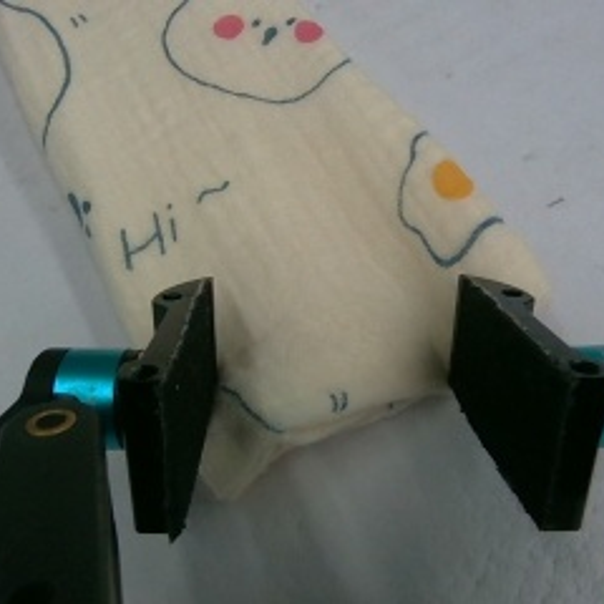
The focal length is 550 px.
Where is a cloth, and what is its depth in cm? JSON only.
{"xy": [250, 174], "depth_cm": 12.5}
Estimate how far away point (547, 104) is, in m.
0.143
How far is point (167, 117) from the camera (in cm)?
14.3
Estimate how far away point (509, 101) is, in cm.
14.5
